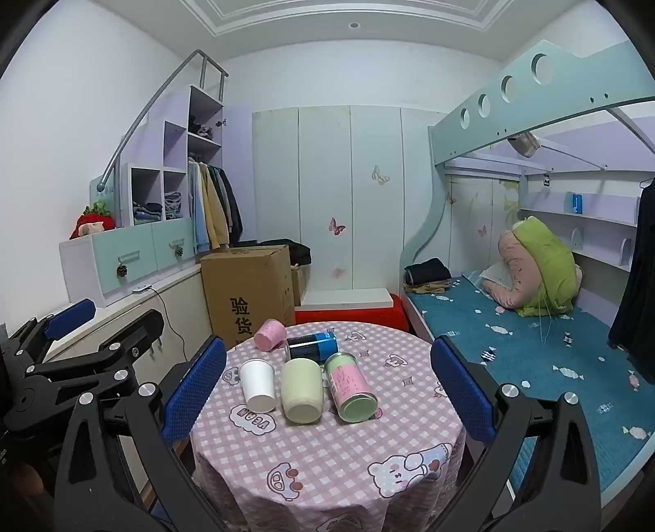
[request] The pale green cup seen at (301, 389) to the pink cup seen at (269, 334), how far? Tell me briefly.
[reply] About 25.5cm.
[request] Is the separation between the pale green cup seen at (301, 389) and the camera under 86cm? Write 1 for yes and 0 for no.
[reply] 1
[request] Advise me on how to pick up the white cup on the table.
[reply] Grip it gently around its sides and keep it upright, as squeezing too hard could crush it.
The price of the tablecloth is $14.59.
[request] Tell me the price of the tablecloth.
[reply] The tablecloth costs $14.59.
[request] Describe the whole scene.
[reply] A round table with a pink checked cloth stands in the middle of a bedroom, holding several cups and cylindrical containers. Behind it are a cardboard box and pale wall panels with butterfly decorations, with lilac shelves and hanging clothes to the left and a bed with teal bedding to the right. Black gripper arms with blue pads reach in from both sides.
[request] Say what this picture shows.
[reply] It shows a bedroom with a group of cups and containers on a cloth-covered round table, with black gripper arms with blue pads in the foreground.
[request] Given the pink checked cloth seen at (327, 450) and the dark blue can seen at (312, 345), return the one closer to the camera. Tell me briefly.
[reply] I'd say the pink checked cloth.
